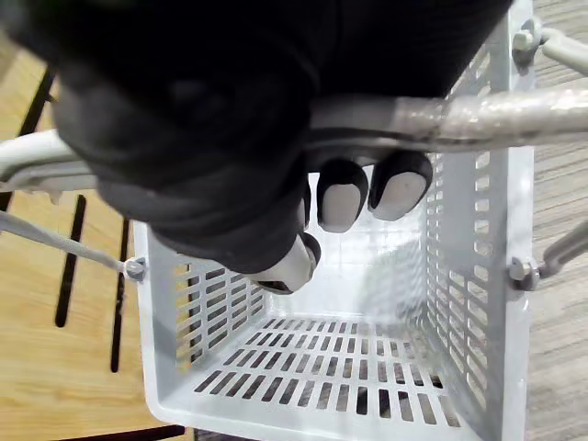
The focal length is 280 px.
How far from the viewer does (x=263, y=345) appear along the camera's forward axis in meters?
0.336

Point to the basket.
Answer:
(478, 303)

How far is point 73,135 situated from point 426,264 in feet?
1.184

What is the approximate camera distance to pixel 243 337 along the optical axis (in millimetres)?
358

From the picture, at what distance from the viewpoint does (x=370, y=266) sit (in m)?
0.379

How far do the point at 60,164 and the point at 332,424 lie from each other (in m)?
0.231

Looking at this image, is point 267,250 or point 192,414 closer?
point 267,250

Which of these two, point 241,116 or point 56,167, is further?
point 56,167

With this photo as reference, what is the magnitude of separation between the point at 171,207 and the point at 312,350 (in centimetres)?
29.3

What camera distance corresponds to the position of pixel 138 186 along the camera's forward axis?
0.054 m

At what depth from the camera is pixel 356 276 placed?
0.384 meters

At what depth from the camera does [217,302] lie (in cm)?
31.6

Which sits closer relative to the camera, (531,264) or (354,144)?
(354,144)

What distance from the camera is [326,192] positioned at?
0.292 ft

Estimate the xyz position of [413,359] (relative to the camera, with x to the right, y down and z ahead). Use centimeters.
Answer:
(12.1, 12.2, 26.6)

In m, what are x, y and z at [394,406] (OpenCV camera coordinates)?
(0.085, 0.138, 0.219)

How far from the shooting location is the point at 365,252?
1.258ft

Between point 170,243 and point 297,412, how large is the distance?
0.213 metres
